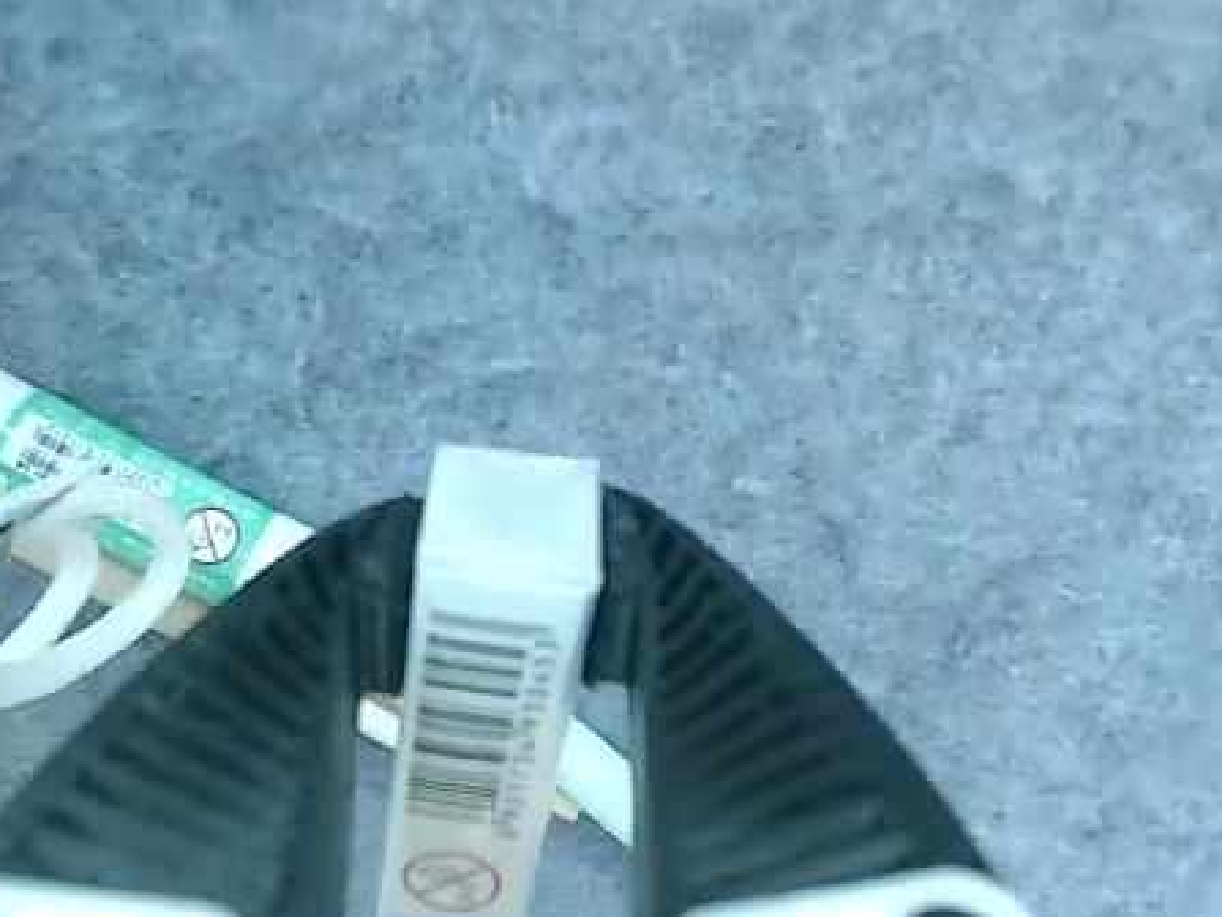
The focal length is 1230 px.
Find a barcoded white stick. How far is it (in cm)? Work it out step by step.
Location: (481, 708)
Endpoints: (399, 697), (567, 717)
Span in the image = sqrt((567 - 399)**2 + (717 - 697)**2) = 169 px
True span ~ 1.7 cm
Depth = focal length * true span / span in the image = 1230 * 1.7 / 169 = 12.4 cm
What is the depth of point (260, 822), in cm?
8.4
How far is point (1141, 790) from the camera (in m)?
0.233
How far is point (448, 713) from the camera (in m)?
0.120
